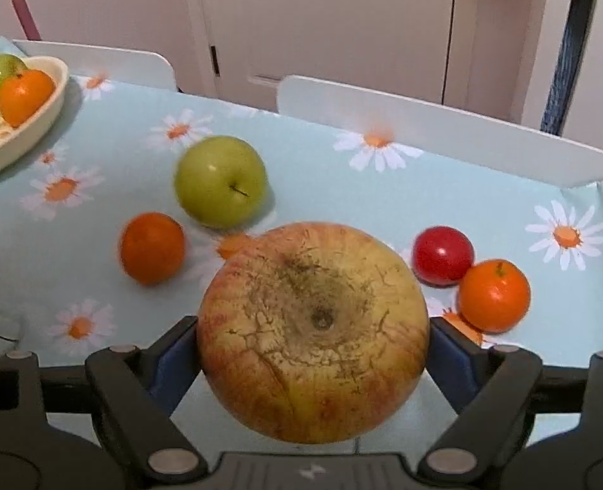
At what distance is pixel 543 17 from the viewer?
0.275m

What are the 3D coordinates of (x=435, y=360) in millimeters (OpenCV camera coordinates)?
(35, 31, 119)

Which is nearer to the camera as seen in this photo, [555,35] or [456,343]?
[456,343]

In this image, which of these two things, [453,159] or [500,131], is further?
[453,159]

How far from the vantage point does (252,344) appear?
11.1 centimetres

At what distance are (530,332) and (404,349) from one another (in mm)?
143

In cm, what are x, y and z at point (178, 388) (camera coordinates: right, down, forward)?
(-3.0, 3.6, 11.0)

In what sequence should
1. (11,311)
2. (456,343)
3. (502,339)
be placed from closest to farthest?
(456,343) → (502,339) → (11,311)

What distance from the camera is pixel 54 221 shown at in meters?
0.298

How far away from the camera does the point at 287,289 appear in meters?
0.118

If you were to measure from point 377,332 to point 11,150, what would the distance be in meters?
0.341

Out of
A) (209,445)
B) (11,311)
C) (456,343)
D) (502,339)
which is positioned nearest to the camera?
(456,343)

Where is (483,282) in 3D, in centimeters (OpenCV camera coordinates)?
(8.7, 1.9, 21.5)

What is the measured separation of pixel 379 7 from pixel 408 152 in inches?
38.11

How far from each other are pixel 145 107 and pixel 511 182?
11.78 inches

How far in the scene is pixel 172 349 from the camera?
0.110m

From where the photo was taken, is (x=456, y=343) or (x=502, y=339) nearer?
(x=456, y=343)

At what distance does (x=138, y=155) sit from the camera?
0.340 meters

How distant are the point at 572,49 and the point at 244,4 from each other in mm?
1206

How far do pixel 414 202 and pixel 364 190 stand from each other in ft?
0.108

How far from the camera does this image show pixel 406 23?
3.618 feet

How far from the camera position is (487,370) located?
9.6 cm

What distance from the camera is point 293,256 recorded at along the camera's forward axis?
123mm
